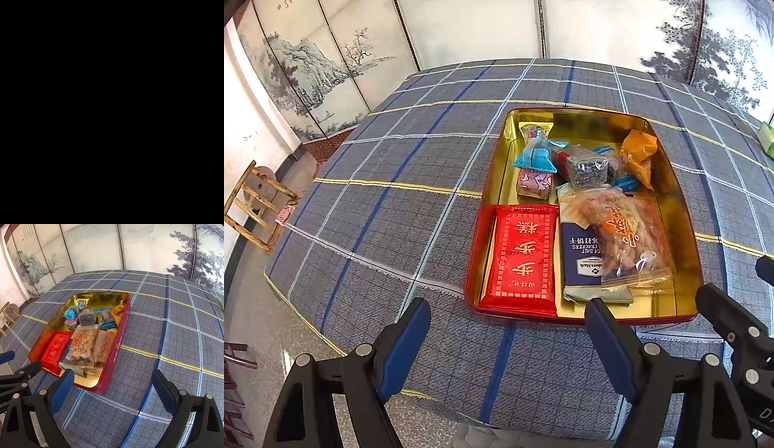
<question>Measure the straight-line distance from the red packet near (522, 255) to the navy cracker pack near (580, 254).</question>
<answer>around 48mm</answer>
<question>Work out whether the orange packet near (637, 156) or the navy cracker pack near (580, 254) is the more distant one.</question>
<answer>the orange packet</answer>
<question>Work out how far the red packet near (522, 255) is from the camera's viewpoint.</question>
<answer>around 195mm</answer>
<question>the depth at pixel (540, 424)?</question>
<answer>around 128mm</answer>
